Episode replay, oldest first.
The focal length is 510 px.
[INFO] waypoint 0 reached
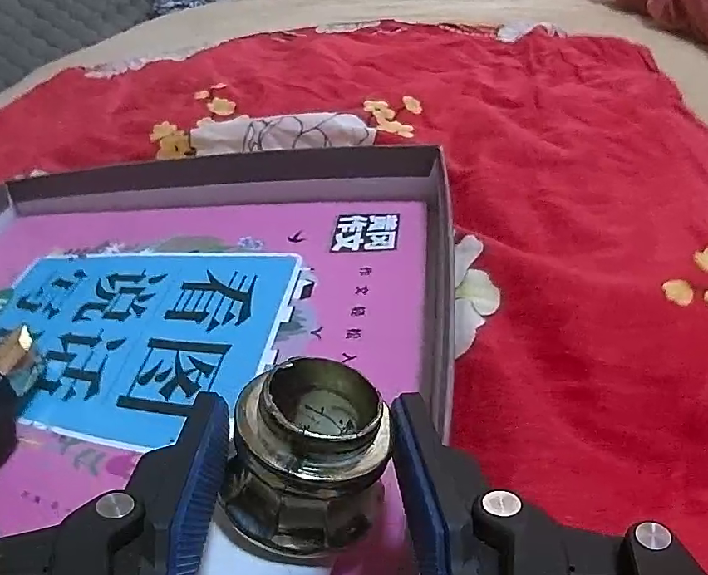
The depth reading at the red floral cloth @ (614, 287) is 197 mm.
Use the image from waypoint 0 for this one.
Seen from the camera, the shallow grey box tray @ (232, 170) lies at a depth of 274 mm.
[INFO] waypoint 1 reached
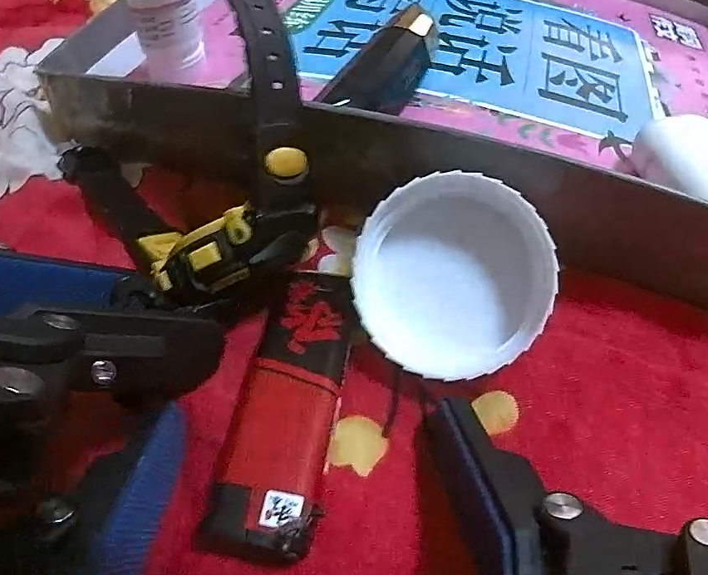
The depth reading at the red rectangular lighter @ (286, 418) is 108 mm.
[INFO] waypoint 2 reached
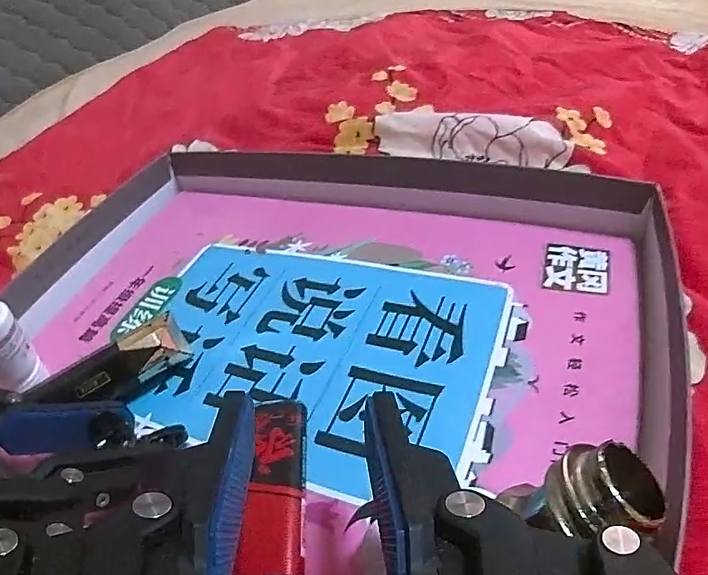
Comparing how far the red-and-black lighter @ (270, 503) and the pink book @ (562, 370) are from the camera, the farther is the pink book.
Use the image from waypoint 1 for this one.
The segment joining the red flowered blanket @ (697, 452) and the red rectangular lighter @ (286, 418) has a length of 107 mm.
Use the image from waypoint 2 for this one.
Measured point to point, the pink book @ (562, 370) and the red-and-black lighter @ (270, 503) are 114 mm apart.
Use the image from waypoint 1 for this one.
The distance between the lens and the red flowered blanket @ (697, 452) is 109 mm.
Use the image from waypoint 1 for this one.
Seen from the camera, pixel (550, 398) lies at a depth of 122 mm.
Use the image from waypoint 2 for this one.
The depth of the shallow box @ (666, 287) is 173 mm.
